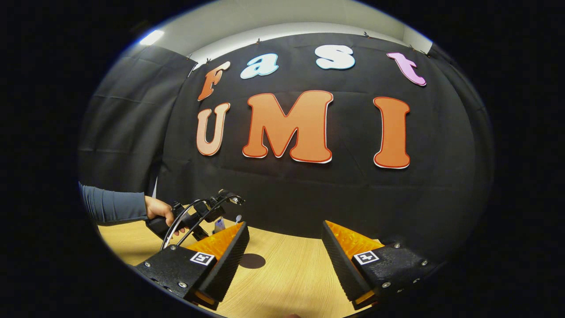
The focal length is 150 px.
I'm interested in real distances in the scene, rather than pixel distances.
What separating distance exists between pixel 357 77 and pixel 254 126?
47.0 centimetres

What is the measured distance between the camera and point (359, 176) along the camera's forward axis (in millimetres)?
421

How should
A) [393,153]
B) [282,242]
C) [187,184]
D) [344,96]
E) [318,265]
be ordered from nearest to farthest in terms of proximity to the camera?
[318,265] → [393,153] → [344,96] → [282,242] → [187,184]

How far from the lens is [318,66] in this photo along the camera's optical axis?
445 millimetres

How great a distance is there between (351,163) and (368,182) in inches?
3.81

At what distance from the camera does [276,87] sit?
1.669 ft

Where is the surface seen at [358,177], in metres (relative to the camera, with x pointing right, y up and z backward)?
(0.245, -0.054, -0.423)

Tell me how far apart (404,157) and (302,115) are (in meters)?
0.407

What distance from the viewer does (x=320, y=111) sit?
1.460 feet

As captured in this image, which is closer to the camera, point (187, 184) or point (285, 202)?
point (285, 202)

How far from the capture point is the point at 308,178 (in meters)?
0.482

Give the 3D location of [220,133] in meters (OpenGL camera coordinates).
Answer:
(-0.305, 0.163, -0.615)

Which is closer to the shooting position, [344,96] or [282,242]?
[344,96]

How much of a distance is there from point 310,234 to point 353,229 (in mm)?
180

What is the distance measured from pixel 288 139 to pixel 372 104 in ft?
1.123

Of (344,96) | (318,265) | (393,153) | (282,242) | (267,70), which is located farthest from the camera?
(267,70)

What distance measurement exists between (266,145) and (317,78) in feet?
1.214

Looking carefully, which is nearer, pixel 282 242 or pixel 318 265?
pixel 318 265

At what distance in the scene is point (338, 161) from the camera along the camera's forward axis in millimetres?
441

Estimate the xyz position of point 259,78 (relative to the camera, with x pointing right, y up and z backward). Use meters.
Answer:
(-0.118, 0.447, -0.543)

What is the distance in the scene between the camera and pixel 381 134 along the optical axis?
0.381m

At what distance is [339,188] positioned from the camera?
449 millimetres

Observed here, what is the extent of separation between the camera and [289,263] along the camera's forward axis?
1.105 ft
